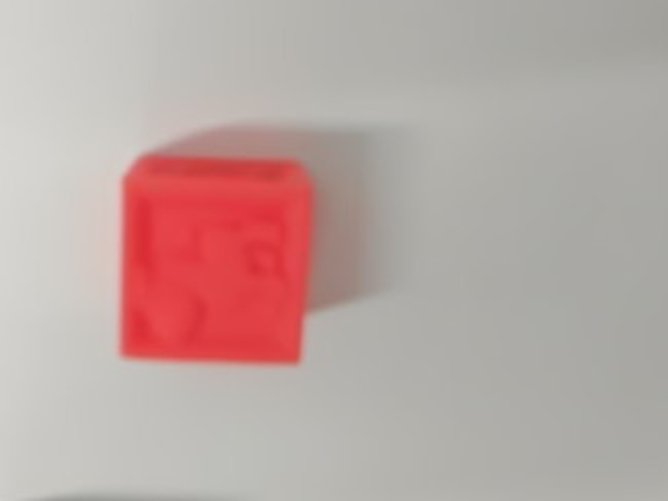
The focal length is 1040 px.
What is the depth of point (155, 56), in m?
0.332
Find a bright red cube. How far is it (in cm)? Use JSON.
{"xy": [218, 228], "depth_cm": 29.8}
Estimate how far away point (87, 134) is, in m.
0.339
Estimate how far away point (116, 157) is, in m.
0.341
